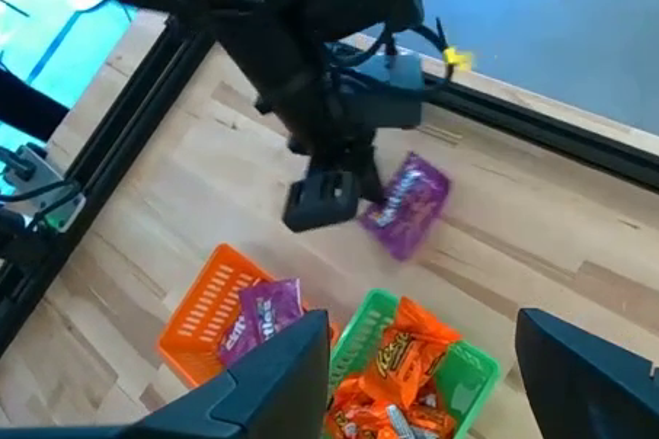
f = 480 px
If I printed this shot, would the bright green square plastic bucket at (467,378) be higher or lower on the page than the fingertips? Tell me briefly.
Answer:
In the shot, the bright green square plastic bucket at (467,378) appears lower than the fingertips.
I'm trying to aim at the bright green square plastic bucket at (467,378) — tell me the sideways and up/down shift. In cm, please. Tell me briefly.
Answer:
Slide 5.0cm right and 16.7cm down.
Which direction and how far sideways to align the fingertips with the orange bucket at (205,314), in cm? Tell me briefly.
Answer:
Something like 18.4cm left.
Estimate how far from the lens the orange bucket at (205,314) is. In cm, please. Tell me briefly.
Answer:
I'd estimate 44.4cm.
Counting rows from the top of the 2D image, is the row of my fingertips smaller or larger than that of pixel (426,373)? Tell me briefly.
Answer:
The row number is smaller for the fingertips.
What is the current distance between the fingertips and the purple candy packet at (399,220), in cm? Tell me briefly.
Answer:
It's 31.0cm.
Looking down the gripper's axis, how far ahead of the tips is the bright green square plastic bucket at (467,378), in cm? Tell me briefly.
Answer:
About 21.2cm along the axis.
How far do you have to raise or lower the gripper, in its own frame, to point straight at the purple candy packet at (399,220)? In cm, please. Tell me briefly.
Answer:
It's 6.6cm down in the gripper's frame.
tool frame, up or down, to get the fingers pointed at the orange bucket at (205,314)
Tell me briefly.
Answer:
You'd move down.
